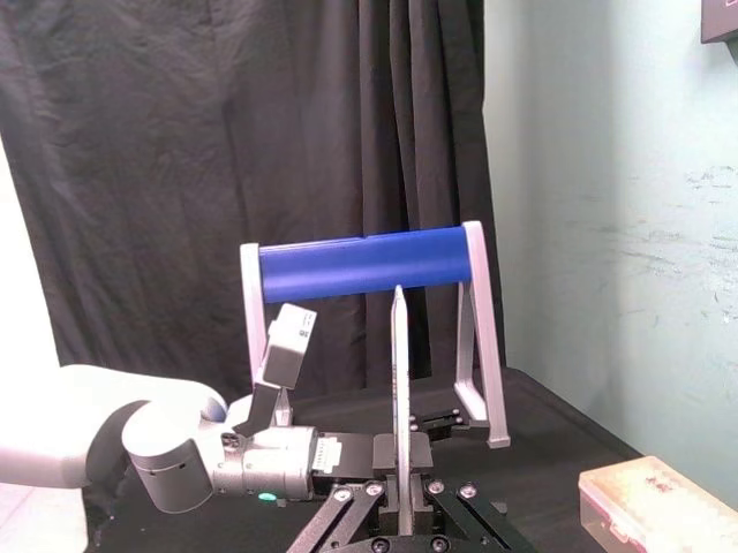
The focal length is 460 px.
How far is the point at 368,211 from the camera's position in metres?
1.08

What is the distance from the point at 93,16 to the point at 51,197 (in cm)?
50.9

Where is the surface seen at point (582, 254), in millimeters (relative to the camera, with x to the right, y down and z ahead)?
(461, -66, 997)

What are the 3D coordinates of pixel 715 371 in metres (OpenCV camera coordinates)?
(0.545, 0.140, 0.717)

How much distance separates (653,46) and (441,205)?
1.416ft

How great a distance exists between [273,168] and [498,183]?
640 millimetres

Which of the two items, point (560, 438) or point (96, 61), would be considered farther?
point (96, 61)

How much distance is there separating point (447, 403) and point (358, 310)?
49.7 cm

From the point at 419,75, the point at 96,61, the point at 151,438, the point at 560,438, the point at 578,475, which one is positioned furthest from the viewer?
the point at 96,61

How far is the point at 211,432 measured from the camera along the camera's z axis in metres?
0.36

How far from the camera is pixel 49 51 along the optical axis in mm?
1222

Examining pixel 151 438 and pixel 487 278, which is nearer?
pixel 151 438

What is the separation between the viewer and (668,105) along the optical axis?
728mm

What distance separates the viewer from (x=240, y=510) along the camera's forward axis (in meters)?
0.50

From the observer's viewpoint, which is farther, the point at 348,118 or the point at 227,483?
the point at 348,118

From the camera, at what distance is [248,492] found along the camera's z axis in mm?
353

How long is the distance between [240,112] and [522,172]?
29.81 inches

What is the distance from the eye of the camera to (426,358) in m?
1.11

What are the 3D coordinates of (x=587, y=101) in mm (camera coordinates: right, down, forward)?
(432, -368, 909)

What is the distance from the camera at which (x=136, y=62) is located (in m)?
1.20

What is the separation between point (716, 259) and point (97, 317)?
1.51m

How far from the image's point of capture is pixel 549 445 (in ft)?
1.83

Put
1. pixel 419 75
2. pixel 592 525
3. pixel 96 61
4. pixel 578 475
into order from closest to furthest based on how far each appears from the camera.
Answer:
pixel 592 525, pixel 578 475, pixel 419 75, pixel 96 61
